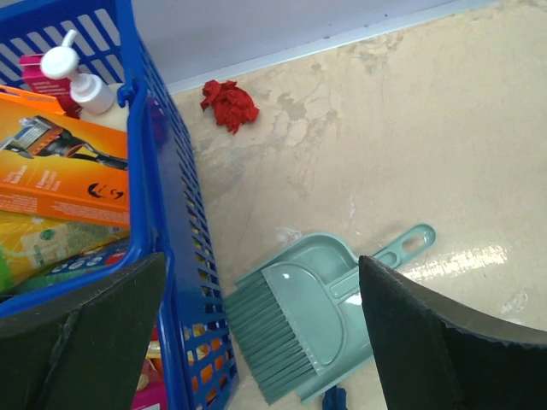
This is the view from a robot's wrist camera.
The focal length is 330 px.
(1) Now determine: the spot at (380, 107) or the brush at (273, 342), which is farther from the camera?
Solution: the spot at (380, 107)
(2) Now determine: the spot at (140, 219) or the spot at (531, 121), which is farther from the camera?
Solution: the spot at (531, 121)
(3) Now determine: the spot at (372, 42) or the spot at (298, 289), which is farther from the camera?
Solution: the spot at (372, 42)
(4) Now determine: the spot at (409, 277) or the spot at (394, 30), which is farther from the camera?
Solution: the spot at (394, 30)
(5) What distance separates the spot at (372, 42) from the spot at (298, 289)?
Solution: 0.348 m
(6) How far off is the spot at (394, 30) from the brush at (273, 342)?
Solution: 0.436 m
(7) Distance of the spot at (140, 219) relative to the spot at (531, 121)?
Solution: 0.441 m
